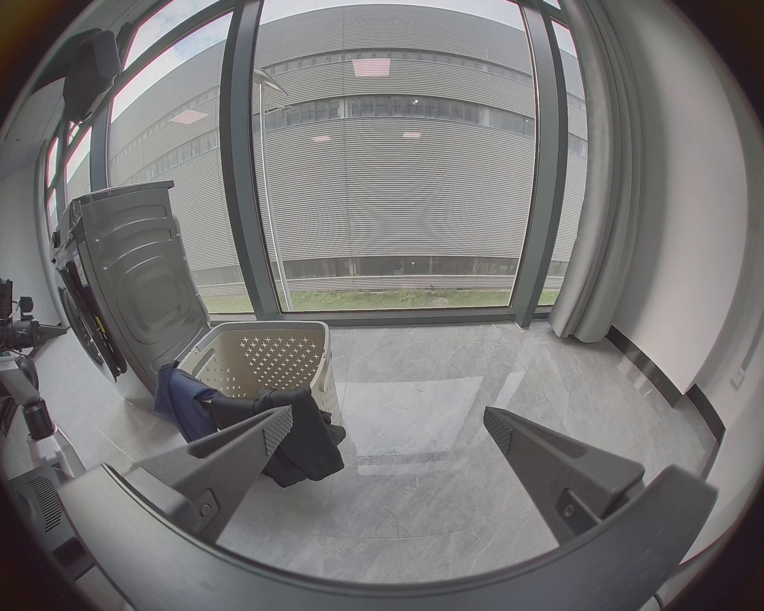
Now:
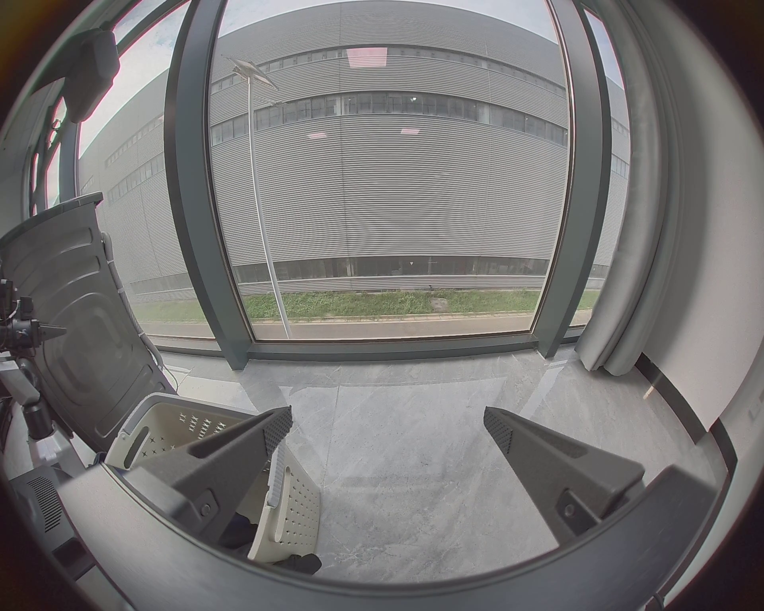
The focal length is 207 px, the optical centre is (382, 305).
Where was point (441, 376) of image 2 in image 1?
[433, 337]
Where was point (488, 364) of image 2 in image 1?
[472, 330]
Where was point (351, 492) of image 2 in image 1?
[364, 410]
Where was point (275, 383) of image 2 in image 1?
hidden
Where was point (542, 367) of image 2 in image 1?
[519, 335]
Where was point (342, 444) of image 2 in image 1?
[356, 379]
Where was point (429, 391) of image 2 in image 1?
[423, 346]
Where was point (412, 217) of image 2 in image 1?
[409, 213]
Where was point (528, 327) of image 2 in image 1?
[507, 303]
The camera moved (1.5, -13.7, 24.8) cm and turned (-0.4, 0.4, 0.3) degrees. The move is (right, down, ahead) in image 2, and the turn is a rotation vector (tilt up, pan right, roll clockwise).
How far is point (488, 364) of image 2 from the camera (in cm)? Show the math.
Same point in image 1: (472, 330)
Lens distortion: too large to triangulate
Depth ~ 84.2 cm
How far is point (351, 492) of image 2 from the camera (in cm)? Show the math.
Same point in image 1: (364, 410)
Lens distortion: too large to triangulate
Depth ~ 43.3 cm
